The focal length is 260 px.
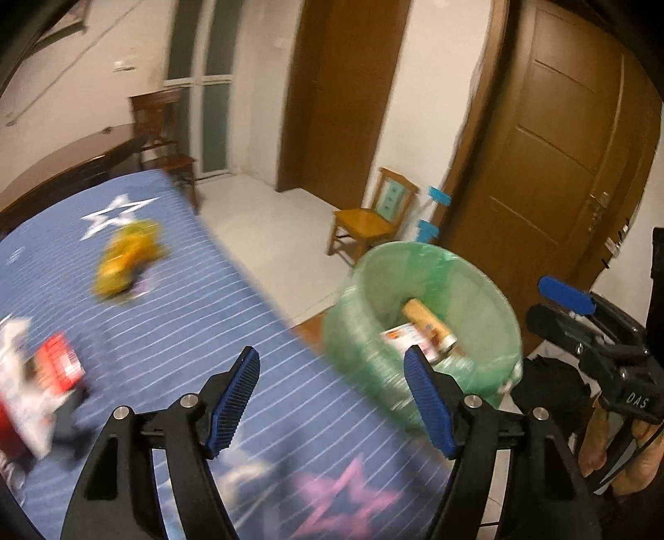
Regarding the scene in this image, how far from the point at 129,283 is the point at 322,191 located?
1.948 metres

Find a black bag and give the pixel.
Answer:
[548, 391]

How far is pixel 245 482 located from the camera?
0.109m

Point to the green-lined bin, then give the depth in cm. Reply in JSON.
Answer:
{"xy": [469, 291], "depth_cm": 30.3}

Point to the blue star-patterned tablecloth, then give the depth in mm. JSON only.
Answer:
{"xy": [186, 332], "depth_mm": 177}

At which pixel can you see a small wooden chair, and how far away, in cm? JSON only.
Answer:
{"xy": [373, 219], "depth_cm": 136.8}

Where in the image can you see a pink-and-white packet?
(408, 334)

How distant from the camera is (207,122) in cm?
176.4

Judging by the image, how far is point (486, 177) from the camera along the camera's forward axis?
1086 mm

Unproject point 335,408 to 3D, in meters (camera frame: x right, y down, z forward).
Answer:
(0.002, 0.086, 0.162)

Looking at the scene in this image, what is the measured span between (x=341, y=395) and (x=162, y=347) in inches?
5.60

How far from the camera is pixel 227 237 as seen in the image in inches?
61.40

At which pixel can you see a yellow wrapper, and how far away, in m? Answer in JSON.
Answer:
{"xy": [124, 259], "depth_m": 0.196}

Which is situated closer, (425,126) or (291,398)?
(291,398)

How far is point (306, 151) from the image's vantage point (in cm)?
189.7

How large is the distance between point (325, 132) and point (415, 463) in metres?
1.988

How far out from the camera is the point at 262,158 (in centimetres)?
205.1

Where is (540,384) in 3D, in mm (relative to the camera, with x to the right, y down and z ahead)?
(1002, 479, 849)

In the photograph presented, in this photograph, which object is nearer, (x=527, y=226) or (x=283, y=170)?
(x=527, y=226)

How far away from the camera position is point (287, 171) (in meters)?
1.986

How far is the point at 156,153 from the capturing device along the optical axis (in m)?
1.513

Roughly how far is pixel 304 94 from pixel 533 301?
6.967 feet

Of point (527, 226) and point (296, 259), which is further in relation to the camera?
point (296, 259)
